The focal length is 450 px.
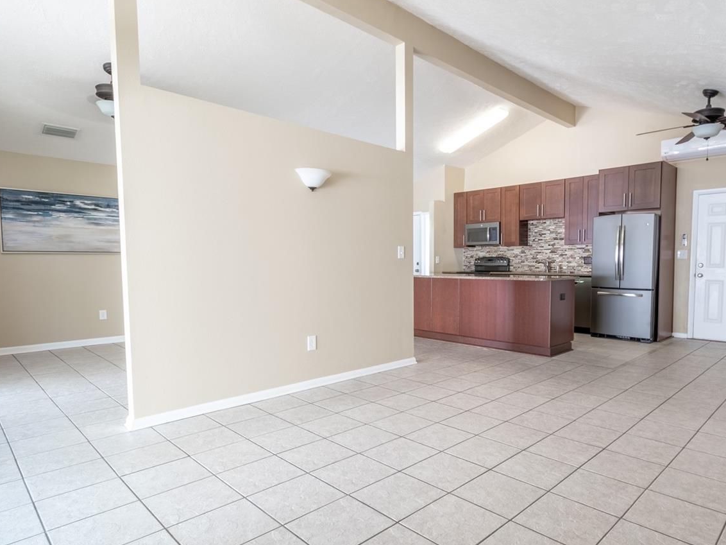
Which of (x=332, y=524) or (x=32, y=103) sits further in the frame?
(x=32, y=103)

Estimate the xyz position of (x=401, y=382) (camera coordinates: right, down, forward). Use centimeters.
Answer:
(35, 98, 400)

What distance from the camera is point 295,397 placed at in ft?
11.9

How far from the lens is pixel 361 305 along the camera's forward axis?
166 inches

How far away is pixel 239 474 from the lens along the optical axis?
7.69 ft

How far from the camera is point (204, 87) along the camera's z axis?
4.71 meters

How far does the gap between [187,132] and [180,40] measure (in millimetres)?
1271

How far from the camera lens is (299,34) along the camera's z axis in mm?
4138

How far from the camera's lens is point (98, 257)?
6373 mm

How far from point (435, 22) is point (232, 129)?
2285 millimetres

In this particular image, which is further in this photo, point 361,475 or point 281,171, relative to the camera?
point 281,171

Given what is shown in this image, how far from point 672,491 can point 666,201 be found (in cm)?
484

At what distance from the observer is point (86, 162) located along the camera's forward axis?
6313 mm

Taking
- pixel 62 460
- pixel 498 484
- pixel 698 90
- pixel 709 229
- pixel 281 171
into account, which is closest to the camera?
pixel 498 484

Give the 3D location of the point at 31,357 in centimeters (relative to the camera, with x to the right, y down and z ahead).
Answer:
(-378, 98, 556)

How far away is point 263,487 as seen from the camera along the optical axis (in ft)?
7.22

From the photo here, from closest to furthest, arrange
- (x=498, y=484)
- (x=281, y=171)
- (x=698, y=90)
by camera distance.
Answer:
(x=498, y=484) < (x=281, y=171) < (x=698, y=90)

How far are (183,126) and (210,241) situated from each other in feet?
2.54

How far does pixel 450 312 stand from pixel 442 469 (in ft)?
12.3

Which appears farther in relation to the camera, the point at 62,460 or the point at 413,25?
the point at 413,25

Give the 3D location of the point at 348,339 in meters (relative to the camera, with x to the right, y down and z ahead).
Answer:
(-0.12, 0.61, 4.12)

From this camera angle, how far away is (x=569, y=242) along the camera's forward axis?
21.8 ft

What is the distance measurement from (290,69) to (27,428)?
3675mm
